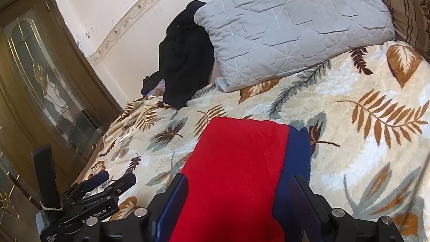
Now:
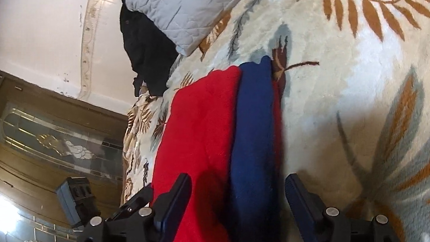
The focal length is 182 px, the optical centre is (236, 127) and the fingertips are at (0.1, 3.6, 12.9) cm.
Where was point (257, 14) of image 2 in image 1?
[304, 95]
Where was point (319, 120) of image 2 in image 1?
[333, 176]
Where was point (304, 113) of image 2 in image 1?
[324, 170]
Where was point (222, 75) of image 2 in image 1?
[277, 128]
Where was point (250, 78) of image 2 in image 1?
[296, 139]
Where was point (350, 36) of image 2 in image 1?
[362, 137]
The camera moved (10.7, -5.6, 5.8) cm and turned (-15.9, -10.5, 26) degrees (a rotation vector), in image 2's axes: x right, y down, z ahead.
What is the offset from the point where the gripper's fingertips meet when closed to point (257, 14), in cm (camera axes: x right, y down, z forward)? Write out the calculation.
Same point in image 1: (304, 95)
Lens distortion: noticeable, but triangulation still works here
Corrected for the turn = (304, 95) rotated by (15.9, 10.5, -26) degrees = (317, -8)
Parallax in x = 317 - 257 = 60 px
Pixels from centre = 317 - 236 = 81 px
Depth = (focal length * move right - pixels from centre * move ahead) / parallax = (182 * 10.7 - 81 * 5.8) / 60 = (1947.4 - 469.8) / 60 = 1477.6 / 60 = 24.6 cm
Right of the camera ~ 3.4 cm
Down from the camera ~ -18.0 cm
From the fingertips = (right, down, depth) - fingertips = (3.4, -18.0, 24.6) - (0.1, 3.6, 12.9) = (3.3, -21.6, 11.7) cm
Is that point where the fingertips would close? no
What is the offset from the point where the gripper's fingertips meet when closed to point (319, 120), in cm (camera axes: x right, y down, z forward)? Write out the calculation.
Same point in image 1: (333, 176)
Lens distortion: too large to triangulate
Depth ~ 13.0 cm
Right of the camera ~ 6.5 cm
Down from the camera ~ -0.6 cm
From the fingertips = (right, down, depth) - fingertips = (6.5, -0.6, 13.0) - (0.1, 3.6, 12.9) = (6.4, -4.2, 0.1) cm
Is that point where the fingertips would close? no
